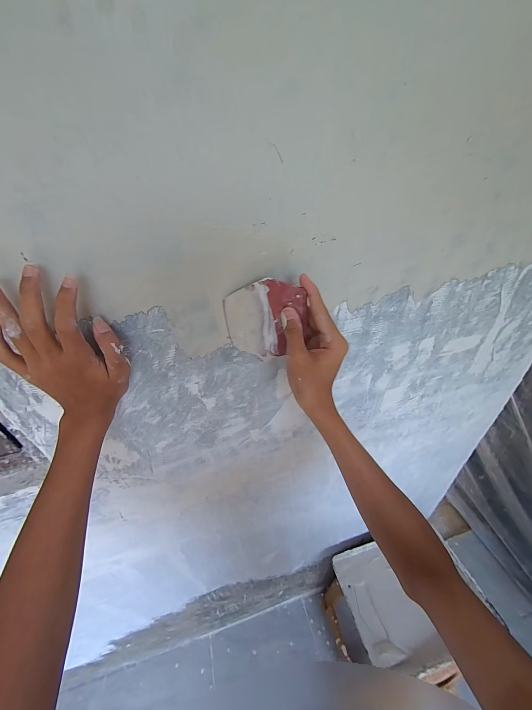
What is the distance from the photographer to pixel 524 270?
40.4 cm

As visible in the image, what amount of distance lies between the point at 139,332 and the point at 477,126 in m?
0.414

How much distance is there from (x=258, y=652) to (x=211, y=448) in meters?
1.107

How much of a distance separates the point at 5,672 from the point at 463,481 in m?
1.432

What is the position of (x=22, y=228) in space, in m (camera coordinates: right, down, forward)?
(-0.204, -0.105, 0.218)

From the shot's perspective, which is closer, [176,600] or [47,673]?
[47,673]

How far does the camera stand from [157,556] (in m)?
0.577

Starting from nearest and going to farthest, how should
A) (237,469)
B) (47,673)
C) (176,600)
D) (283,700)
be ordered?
(47,673)
(237,469)
(176,600)
(283,700)

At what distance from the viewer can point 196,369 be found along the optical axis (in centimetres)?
34.1

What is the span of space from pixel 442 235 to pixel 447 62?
159mm

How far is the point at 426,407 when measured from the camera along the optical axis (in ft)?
1.757

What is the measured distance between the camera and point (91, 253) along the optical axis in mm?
243

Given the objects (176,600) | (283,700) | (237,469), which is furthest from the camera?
(283,700)

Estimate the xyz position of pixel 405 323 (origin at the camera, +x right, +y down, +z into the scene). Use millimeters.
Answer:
(209, -45, 402)

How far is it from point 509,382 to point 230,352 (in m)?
0.600

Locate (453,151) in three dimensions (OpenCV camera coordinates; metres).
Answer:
(0.197, -0.214, 0.288)

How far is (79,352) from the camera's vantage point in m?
0.249

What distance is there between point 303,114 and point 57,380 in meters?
0.336

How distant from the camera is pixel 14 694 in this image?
0.529 feet

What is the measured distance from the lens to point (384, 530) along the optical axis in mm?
297

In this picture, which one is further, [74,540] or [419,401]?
[419,401]

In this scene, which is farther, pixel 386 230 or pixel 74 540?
pixel 386 230

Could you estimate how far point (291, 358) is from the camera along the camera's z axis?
291 millimetres
